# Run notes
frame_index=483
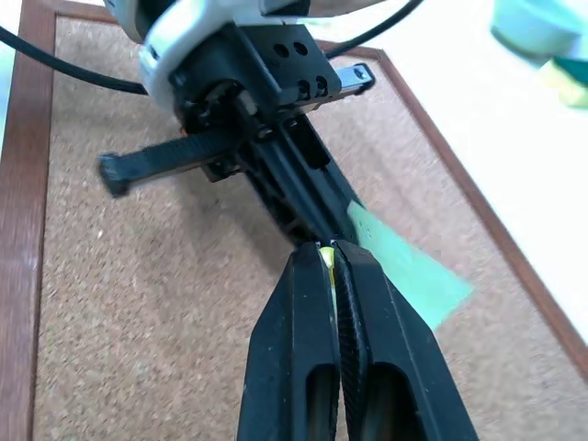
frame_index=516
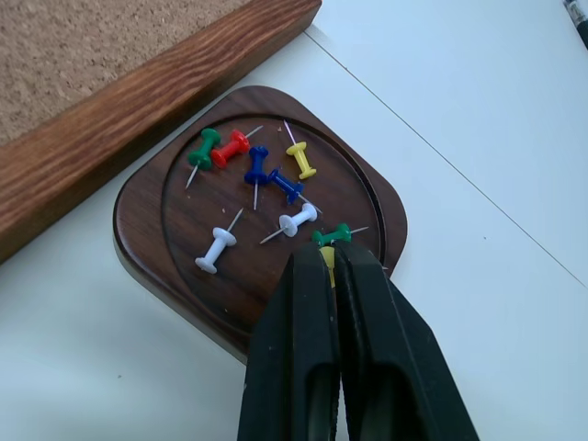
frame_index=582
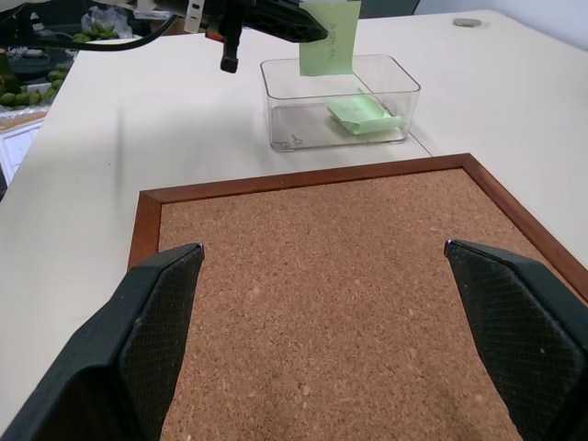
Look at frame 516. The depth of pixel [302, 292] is 6.9 centimetres.
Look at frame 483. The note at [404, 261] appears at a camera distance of 12.5 centimetres.
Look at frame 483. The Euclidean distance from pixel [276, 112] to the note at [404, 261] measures 6.7 centimetres.
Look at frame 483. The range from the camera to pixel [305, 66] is 12.8 centimetres.
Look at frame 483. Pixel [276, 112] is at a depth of 11.9 centimetres.
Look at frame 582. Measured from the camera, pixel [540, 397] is 6.5 centimetres away.
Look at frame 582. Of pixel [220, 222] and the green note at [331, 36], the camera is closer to pixel [220, 222].
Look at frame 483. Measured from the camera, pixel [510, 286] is 22.9 centimetres away.
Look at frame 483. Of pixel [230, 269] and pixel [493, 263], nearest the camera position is pixel [230, 269].
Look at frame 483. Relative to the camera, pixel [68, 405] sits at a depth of 12.1 centimetres.
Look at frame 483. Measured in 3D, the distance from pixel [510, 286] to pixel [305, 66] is 19.5 centimetres.
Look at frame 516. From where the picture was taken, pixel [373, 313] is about 6.5 centimetres away.
